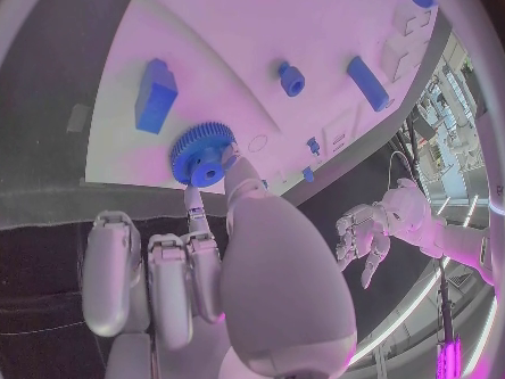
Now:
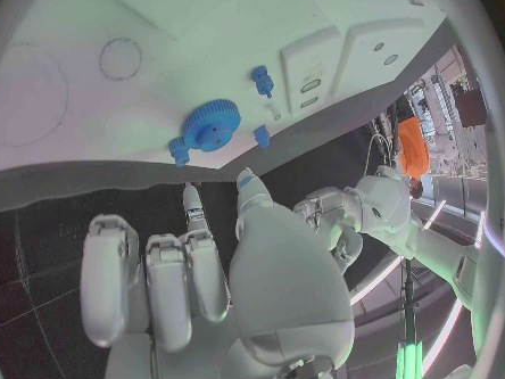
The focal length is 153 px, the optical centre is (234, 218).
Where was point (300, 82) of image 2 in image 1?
[333, 139]
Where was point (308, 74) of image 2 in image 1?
[337, 134]
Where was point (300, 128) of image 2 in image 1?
[333, 161]
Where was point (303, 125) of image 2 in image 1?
[335, 160]
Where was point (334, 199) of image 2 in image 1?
[365, 213]
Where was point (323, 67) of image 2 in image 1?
[345, 127]
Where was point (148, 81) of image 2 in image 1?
[261, 151]
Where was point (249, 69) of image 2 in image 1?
[306, 140]
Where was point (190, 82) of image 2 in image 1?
[278, 150]
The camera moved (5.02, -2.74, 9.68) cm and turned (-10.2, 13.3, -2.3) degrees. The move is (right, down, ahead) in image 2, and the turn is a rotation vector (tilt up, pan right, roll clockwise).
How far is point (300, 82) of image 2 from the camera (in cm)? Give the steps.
In image 1: (333, 139)
Lens distortion: too large to triangulate
Depth by eye: about 12.3 cm
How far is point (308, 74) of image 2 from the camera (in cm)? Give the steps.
In image 1: (337, 134)
Lens distortion: too large to triangulate
Depth by eye: about 11.3 cm
